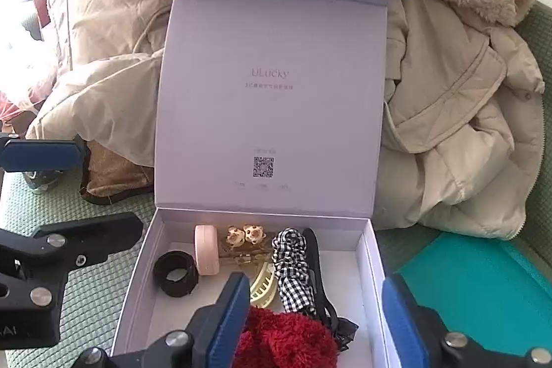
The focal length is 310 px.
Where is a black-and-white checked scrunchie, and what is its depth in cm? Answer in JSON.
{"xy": [296, 293], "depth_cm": 25.0}
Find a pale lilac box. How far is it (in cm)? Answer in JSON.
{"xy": [271, 82], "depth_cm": 27.7}
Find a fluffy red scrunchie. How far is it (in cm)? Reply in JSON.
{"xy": [285, 358], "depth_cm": 19.7}
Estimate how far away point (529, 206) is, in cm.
40.5
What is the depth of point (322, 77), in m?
0.281
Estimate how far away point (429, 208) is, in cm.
33.4
